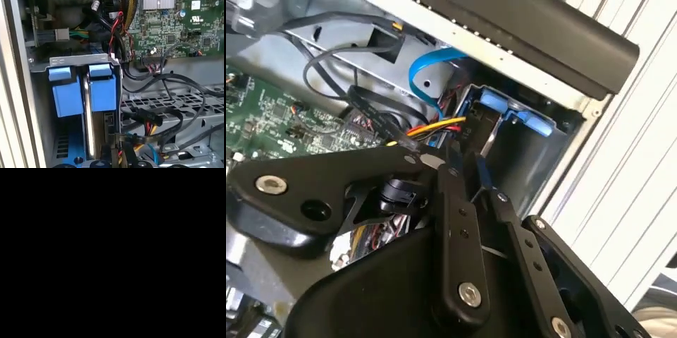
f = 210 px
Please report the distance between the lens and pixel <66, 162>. 21.4 cm
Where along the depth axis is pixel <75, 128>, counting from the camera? 28.5 cm
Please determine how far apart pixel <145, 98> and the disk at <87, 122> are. 16.6 cm
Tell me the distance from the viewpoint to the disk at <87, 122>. 18.0 cm
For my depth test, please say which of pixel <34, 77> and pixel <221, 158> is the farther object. Pixel <221, 158>
